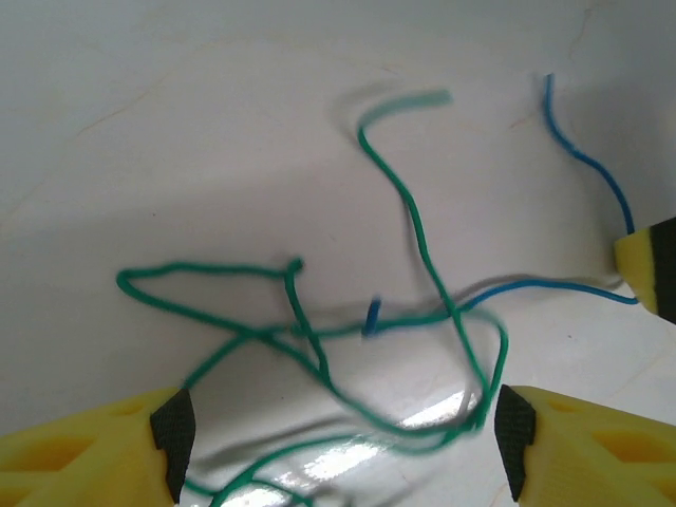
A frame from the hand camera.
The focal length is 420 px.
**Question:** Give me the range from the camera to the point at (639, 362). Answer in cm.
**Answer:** 19.3 cm

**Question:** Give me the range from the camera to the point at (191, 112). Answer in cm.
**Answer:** 14.3 cm

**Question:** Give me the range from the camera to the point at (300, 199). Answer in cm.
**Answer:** 15.1 cm

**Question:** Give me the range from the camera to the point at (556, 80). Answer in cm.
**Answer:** 19.4 cm

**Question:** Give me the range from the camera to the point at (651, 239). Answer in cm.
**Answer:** 15.9 cm

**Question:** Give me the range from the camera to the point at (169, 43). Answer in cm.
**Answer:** 14.2 cm

